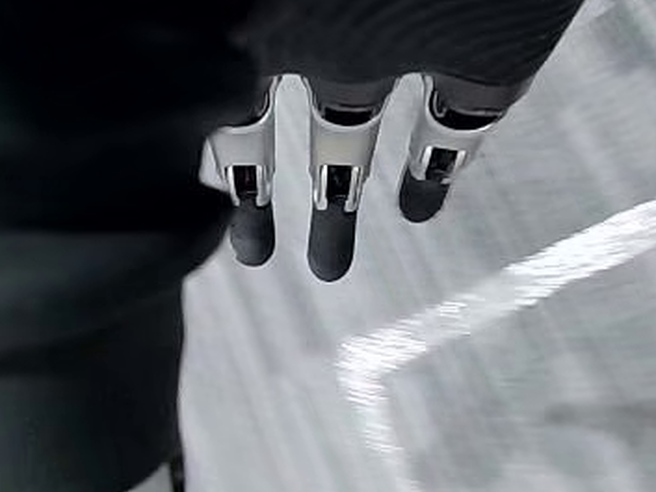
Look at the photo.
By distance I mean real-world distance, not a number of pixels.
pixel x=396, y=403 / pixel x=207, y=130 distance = 0.644 meters
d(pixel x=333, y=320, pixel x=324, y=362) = 0.057 meters
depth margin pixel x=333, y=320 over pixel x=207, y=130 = 0.656 meters
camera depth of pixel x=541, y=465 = 0.585 meters
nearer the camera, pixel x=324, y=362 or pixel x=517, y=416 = pixel x=517, y=416
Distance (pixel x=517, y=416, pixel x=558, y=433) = 0.042 meters
